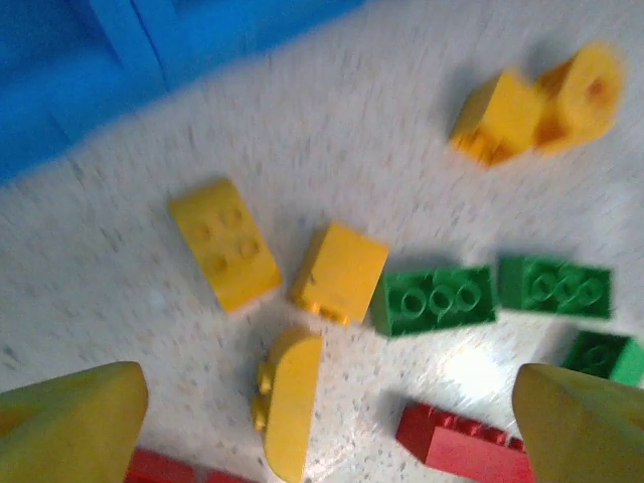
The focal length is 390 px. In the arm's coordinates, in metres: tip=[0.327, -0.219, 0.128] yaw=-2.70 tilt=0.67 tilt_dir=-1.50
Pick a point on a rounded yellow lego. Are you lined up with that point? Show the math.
Rounded yellow lego: at (290, 404)
Spot straight below the gripper: (268, 340)
Error right in the picture ≈ 0.007 m
Error up in the picture ≈ -0.024 m
Picture right, in the arm's axes = (cos(yaw), sin(yaw)) = (cos(-2.70), sin(-2.70)) = (-0.904, -0.427)
Picture up, in the arm's axes = (-sin(yaw), cos(yaw)) = (0.427, -0.904)
Move = error right * picture right + error up * picture up = 0.007 * (-0.904, -0.427) + (-0.024) * (0.427, -0.904) = (-0.017, 0.019) m
Target = tip + move = (0.327, -0.219) + (-0.017, 0.019) = (0.310, -0.200) m
Length of the move = sqrt((-0.017)^2 + 0.019^2) = 0.025 m
Lined up (within 0.02 m)? 0.025 >= 0.02, so no
